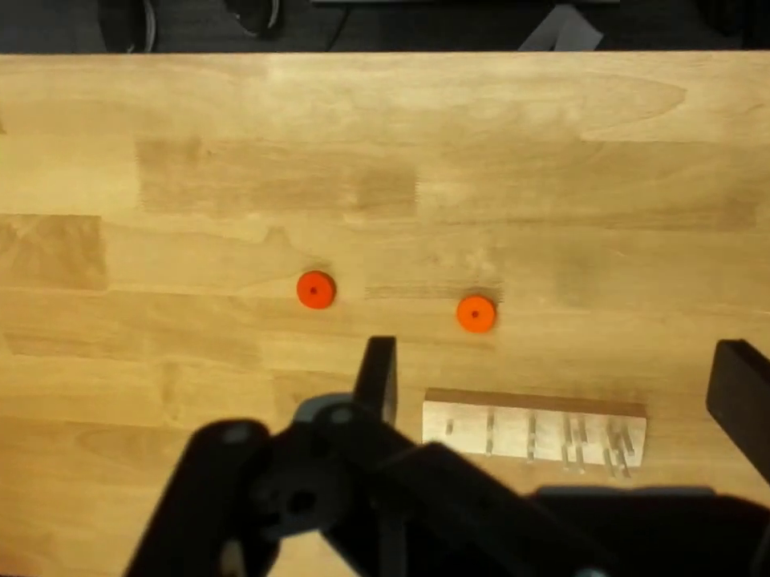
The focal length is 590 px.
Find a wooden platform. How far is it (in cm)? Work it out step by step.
Pixel: (512, 429)
Opposite edges: (421, 419), (644, 443)
Apparent size = √((644 - 421)² + (443 - 419)²) = 224 px
True size ≈ 21.6 cm
Distance from the camera = focal length · true size / apparent size = 590 · 21.6 / 224 = 56.9 cm
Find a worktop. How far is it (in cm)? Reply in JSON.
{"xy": [609, 175], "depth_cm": 51.4}
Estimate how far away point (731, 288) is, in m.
0.528
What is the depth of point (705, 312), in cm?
53.6
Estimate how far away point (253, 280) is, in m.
0.580
